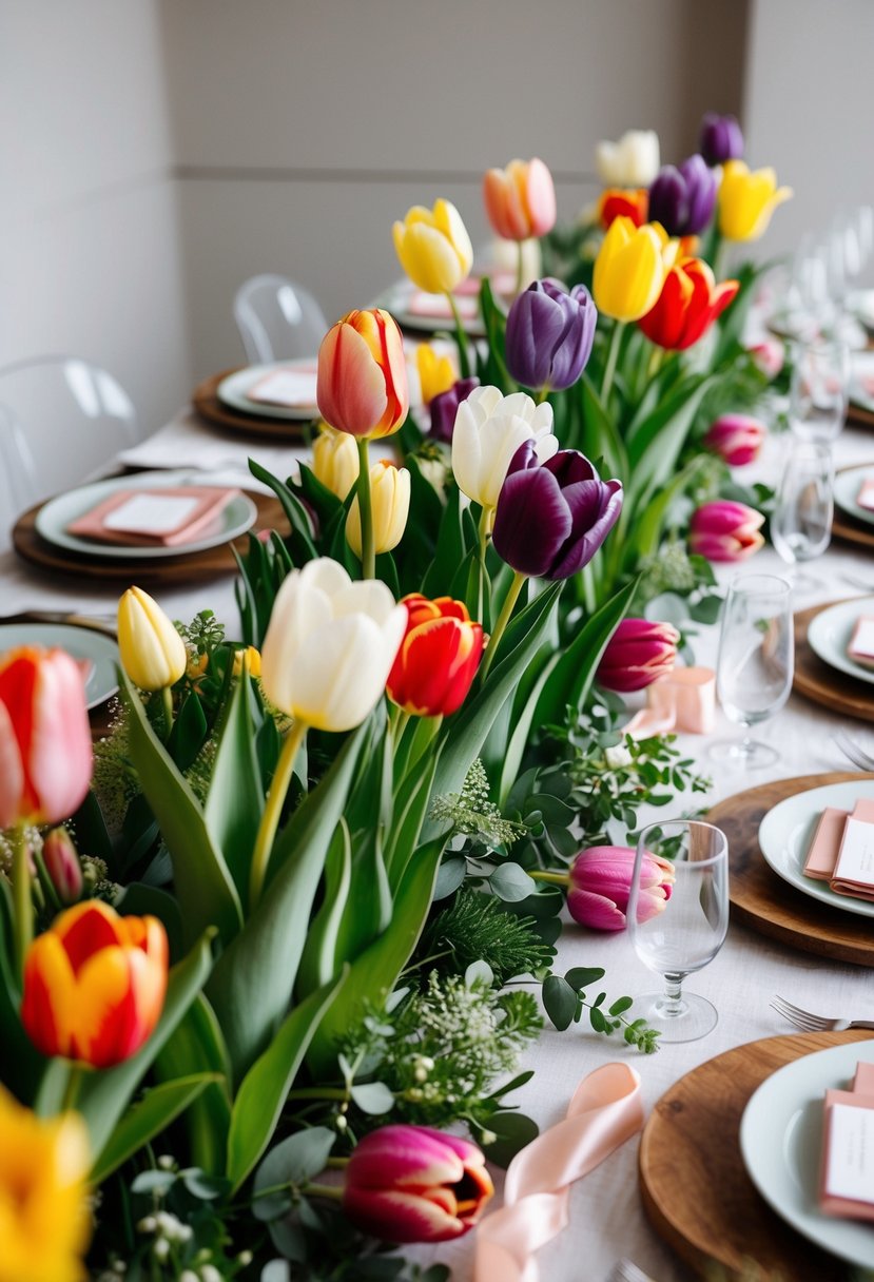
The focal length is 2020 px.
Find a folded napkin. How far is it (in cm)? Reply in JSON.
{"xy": [154, 516], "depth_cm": 210.8}
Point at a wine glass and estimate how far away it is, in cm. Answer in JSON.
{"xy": [679, 919], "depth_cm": 131.9}
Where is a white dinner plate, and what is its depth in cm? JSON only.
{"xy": [140, 480], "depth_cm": 227.9}
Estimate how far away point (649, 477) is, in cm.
197.3
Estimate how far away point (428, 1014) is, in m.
1.245
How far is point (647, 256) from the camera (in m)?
1.694
